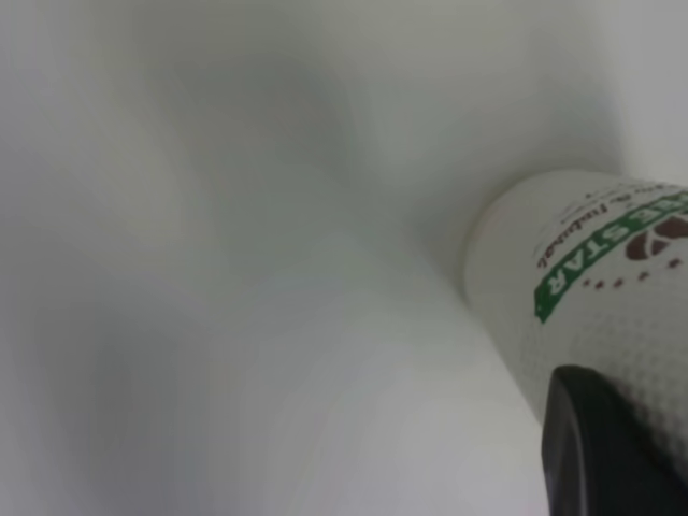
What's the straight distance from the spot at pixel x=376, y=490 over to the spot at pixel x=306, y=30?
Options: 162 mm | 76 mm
162 mm
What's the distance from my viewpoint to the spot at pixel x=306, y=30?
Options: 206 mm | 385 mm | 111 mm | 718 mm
206 mm
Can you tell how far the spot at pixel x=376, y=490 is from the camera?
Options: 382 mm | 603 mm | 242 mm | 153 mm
242 mm
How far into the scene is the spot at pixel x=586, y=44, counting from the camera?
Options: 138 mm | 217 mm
217 mm
